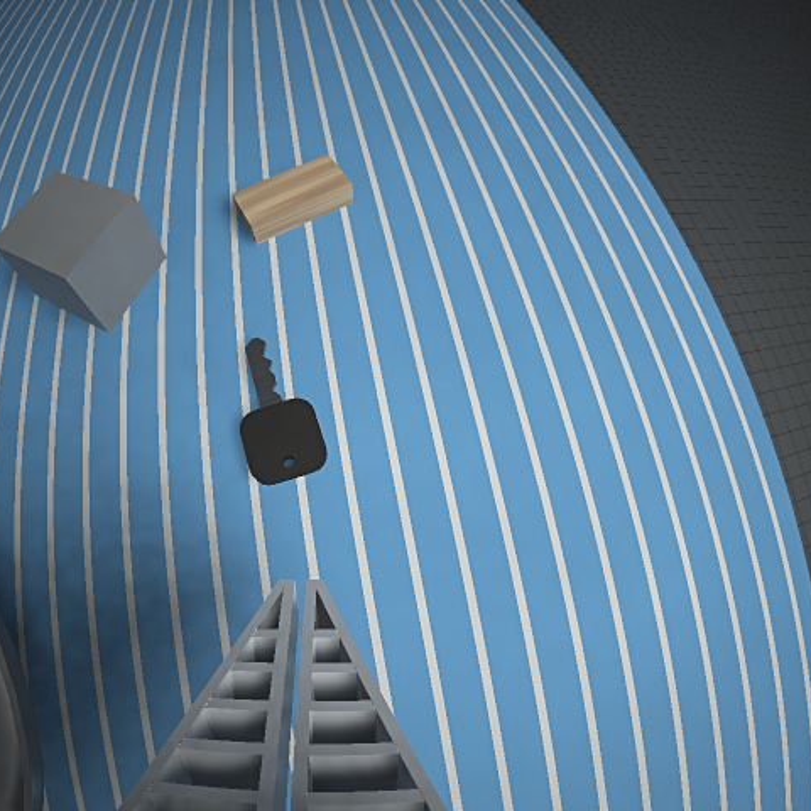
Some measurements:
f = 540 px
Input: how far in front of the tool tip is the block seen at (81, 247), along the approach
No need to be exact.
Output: 10 cm
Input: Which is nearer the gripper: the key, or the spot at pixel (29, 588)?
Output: the key
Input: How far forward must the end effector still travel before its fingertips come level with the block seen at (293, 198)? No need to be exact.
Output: 14 cm
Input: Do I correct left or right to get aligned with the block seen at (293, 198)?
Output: left
